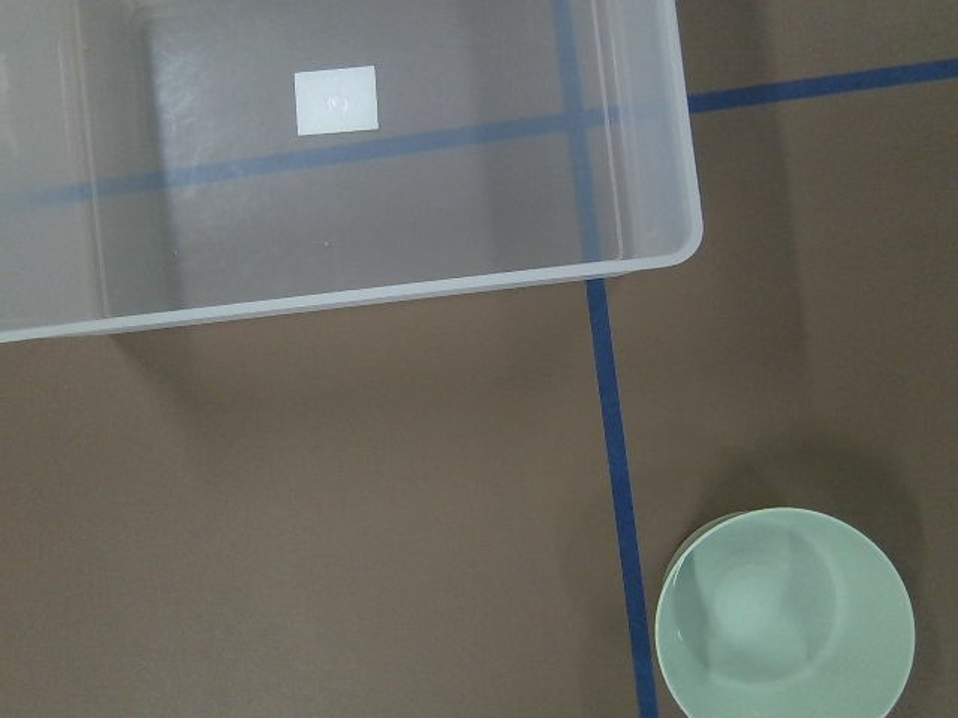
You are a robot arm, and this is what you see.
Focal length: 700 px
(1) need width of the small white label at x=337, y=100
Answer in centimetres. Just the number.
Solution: 4.3
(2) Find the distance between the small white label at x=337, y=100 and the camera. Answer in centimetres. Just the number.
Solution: 37.8
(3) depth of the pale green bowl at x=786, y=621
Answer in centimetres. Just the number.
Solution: 36.6
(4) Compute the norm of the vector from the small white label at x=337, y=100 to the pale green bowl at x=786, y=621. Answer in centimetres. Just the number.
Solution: 36.7
